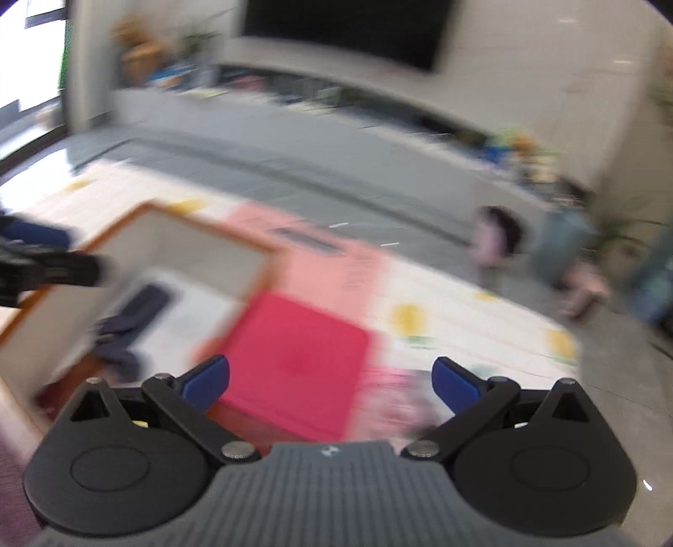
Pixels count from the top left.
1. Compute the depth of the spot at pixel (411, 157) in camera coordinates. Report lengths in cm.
146.6 centimetres
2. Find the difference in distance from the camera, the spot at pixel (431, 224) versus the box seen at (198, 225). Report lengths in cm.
115.2 centimetres
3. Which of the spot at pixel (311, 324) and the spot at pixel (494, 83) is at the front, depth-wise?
the spot at pixel (311, 324)
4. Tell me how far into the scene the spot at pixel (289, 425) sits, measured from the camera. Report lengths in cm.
20.1 centimetres
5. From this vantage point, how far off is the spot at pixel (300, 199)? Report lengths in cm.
140.0 centimetres
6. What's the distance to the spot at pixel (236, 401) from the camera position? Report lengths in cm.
20.4 centimetres
